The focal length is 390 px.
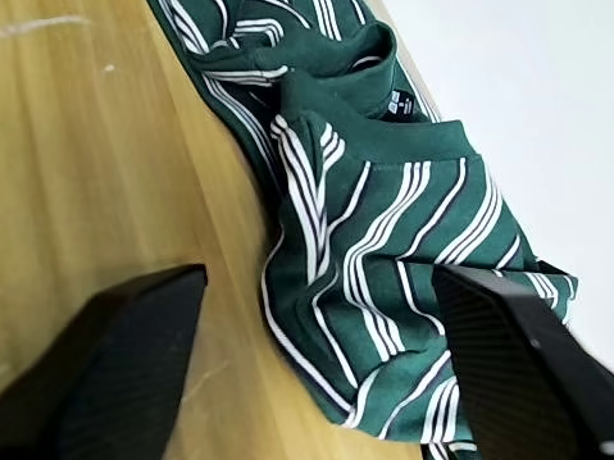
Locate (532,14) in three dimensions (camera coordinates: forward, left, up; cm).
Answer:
(63.0, -34.2, 32.8)

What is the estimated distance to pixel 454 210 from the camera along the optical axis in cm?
18.0

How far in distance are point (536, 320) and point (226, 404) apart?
8.6 cm

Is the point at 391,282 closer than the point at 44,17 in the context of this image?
No

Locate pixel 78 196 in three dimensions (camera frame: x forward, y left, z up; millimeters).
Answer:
(100, 61, 9)

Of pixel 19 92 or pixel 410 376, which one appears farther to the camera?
pixel 410 376

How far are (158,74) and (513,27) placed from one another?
677 mm

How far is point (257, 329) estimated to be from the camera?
0.137 m

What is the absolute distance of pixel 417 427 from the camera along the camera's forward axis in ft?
0.502

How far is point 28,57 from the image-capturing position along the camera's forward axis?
106mm

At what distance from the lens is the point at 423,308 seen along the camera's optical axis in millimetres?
156

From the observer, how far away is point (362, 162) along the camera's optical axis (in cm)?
16.4

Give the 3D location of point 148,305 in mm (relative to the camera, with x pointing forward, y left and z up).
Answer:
(72, 30, -14)

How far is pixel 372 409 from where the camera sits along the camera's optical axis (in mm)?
140

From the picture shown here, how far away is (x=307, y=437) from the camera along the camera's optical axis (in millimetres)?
137

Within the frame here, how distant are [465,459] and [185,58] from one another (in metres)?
0.210

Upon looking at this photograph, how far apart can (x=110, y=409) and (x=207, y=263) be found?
69 mm

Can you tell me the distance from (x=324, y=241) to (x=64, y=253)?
79mm

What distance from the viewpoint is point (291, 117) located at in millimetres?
139

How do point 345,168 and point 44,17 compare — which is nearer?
point 44,17

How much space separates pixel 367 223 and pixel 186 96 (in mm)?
89
